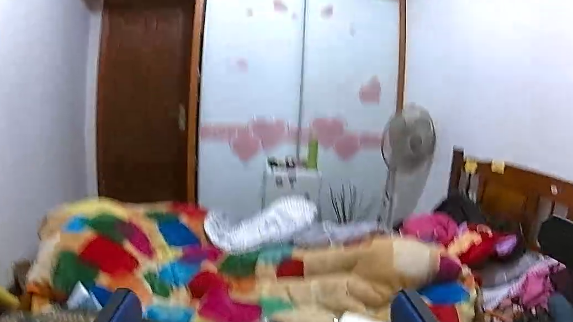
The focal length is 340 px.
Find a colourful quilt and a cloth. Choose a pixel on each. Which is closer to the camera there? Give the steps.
Colourful quilt: at (101, 244), depth ≈ 86.3 cm
Cloth: at (279, 221), depth ≈ 122.1 cm
Compare the depths: 86.3 < 122.1
Closer to the camera: colourful quilt
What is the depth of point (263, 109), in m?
2.269
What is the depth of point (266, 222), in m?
1.240
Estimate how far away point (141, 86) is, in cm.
263.6
